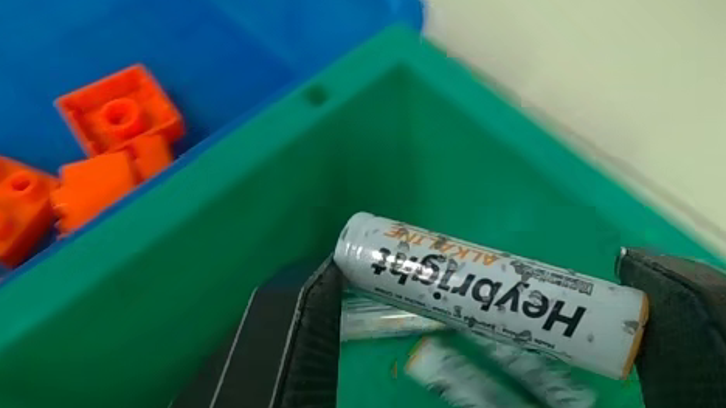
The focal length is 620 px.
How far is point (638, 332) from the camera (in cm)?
8.6
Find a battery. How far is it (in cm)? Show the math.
Position in the image: (523, 301)
Opposite edges: (336, 251), (639, 337)
Size in pixels = sqrt((639 - 336)**2 + (337 - 251)**2) = 315 px
True size ~ 4.7 cm
Depth = focal length * true size / size in pixels = 620 * 4.7 / 315 = 9.3 cm
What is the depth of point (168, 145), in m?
0.210
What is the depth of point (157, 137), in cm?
20.5
